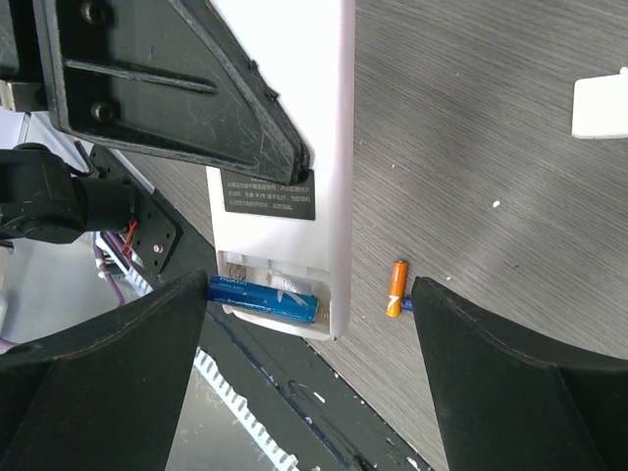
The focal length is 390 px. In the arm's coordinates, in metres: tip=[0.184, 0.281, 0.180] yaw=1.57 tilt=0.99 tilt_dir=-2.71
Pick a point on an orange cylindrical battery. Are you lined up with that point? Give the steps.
Orange cylindrical battery: pixel (399, 269)
Going straight down, the gripper lands at: (308, 281)
Error right in the image ≈ -0.020 m, after correcting for the viewing angle (in raw pixels, the point is right of the landing spot)
Error up in the image ≈ -0.010 m, after correcting for the viewing angle (in raw pixels, the point is above the landing spot)
Image right, in the arm's axes = (cos(yaw), sin(yaw)) = (cos(1.57), sin(1.57)) = (0.001, 1.000)
Image up, in the arm's axes = (-sin(yaw), cos(yaw)) = (-1.000, 0.001)
Move = error right × image right + error up × image up = -0.020 × (0.001, 1.000) + (-0.010) × (-1.000, 0.001) = (0.010, -0.020) m
New position = tip + move = (0.184, 0.281) + (0.010, -0.020) = (0.194, 0.261) m
Length of the move = √(0.010² + (-0.020)²) = 0.022 m
Lined up (within 0.02 m)? 0.022 ≥ 0.02, so no
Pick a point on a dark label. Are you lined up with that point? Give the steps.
Dark label: pixel (249, 195)
Going straight down, the gripper lands at: (308, 281)
Error right in the image ≈ -0.009 m
Error up in the image ≈ 0.032 m
Image right, in the arm's axes = (cos(yaw), sin(yaw)) = (cos(1.57), sin(1.57)) = (0.001, 1.000)
Image up, in the arm's axes = (-sin(yaw), cos(yaw)) = (-1.000, 0.001)
Move = error right × image right + error up × image up = -0.009 × (0.001, 1.000) + 0.032 × (-1.000, 0.001) = (-0.032, -0.009) m
New position = tip + move = (0.184, 0.281) + (-0.032, -0.009) = (0.152, 0.272) m
Length of the move = √((-0.032)² + (-0.009)²) = 0.033 m
Lined up (within 0.02 m)? 0.033 ≥ 0.02, so no
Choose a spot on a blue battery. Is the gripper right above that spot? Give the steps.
Blue battery: pixel (236, 293)
Going straight down, the gripper lands at: (308, 281)
Error right in the image ≈ -0.019 m
Error up in the image ≈ -0.004 m
Image right, in the arm's axes = (cos(yaw), sin(yaw)) = (cos(1.57), sin(1.57)) = (0.001, 1.000)
Image up, in the arm's axes = (-sin(yaw), cos(yaw)) = (-1.000, 0.001)
Move = error right × image right + error up × image up = -0.019 × (0.001, 1.000) + (-0.004) × (-1.000, 0.001) = (0.004, -0.019) m
New position = tip + move = (0.184, 0.281) + (0.004, -0.019) = (0.188, 0.262) m
Length of the move = √(0.004² + (-0.019)²) = 0.019 m
Lined up (within 0.02 m)? 0.019 < 0.02, so yes
